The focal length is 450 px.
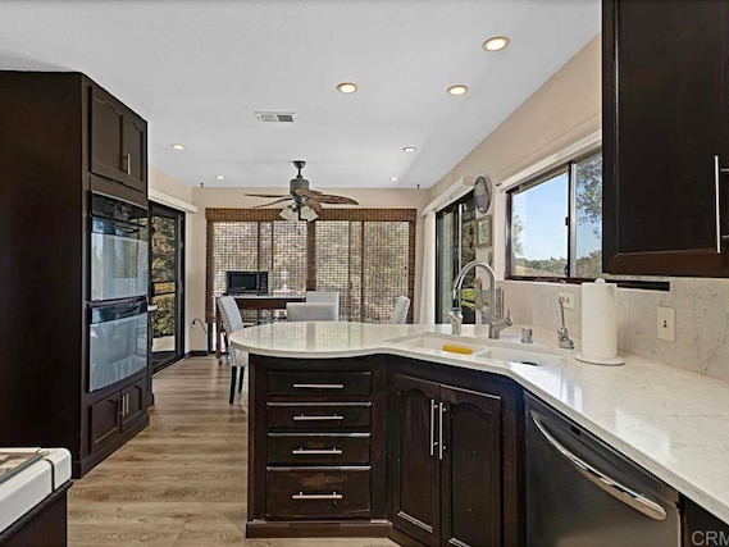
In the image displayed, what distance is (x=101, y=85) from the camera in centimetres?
281

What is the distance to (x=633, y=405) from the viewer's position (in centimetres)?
120

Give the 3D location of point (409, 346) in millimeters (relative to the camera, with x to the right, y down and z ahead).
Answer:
(207, 339, 2077)

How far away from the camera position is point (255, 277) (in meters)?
6.29

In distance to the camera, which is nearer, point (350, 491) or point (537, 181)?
point (350, 491)

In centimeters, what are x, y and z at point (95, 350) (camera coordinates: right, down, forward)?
(-173, 49, 279)

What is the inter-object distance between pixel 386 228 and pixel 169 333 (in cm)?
340

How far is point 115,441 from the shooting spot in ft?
9.91

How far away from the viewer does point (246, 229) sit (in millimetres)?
6534

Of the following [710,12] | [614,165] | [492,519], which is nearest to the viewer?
[710,12]

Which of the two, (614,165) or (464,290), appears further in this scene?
(464,290)

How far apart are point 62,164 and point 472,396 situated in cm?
269

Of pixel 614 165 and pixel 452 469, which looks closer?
pixel 614 165

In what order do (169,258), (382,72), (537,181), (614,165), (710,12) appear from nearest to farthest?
(710,12), (614,165), (382,72), (537,181), (169,258)

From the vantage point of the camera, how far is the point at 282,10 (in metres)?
2.02

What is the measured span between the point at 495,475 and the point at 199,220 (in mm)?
5849

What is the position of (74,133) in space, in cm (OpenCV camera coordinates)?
(-177, -85, 266)

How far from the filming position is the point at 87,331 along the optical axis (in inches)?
107

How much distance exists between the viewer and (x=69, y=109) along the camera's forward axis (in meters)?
2.66

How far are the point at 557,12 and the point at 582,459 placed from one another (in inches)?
75.0

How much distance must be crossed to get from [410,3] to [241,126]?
2084mm

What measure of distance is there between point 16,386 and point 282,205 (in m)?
4.27

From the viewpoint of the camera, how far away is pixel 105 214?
2.90 metres
